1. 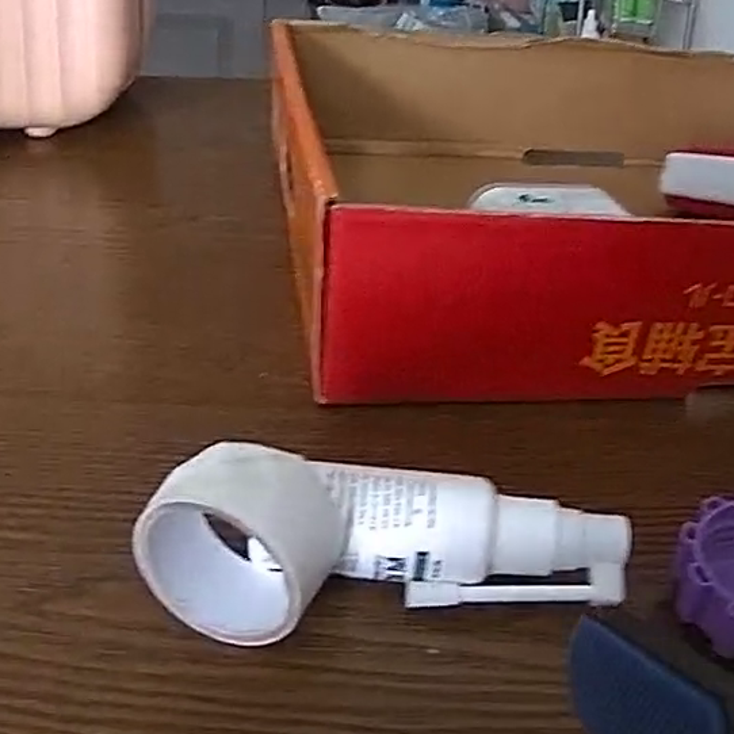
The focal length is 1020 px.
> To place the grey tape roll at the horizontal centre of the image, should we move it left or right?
right
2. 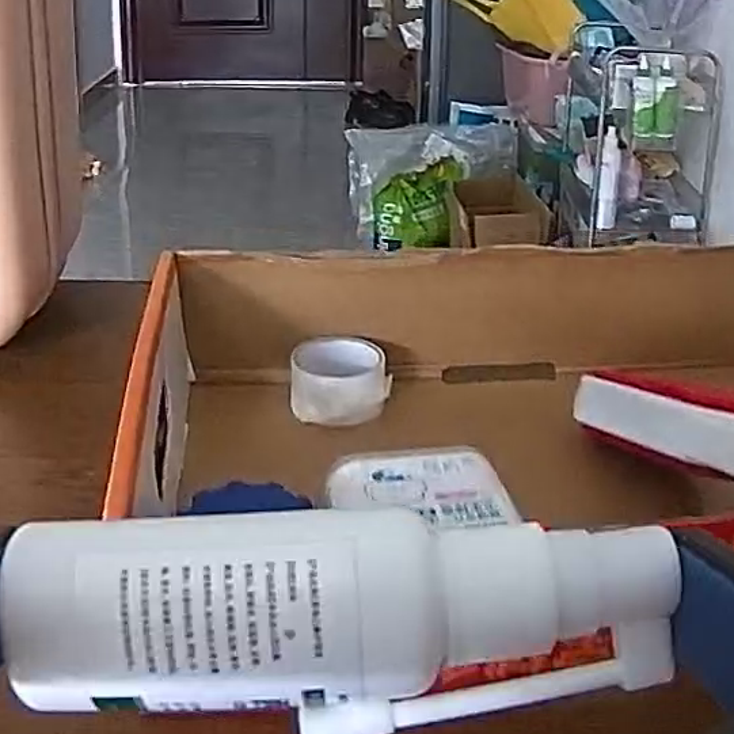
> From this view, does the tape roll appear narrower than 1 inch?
no
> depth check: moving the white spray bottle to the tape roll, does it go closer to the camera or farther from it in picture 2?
farther
